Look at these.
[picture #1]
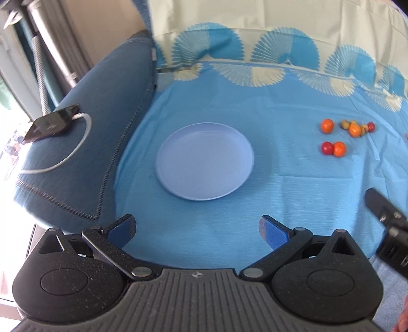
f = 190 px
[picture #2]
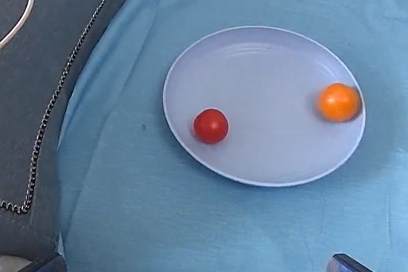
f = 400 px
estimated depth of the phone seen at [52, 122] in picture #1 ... 29cm
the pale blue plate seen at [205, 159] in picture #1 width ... 20cm
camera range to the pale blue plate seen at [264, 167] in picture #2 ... 35cm
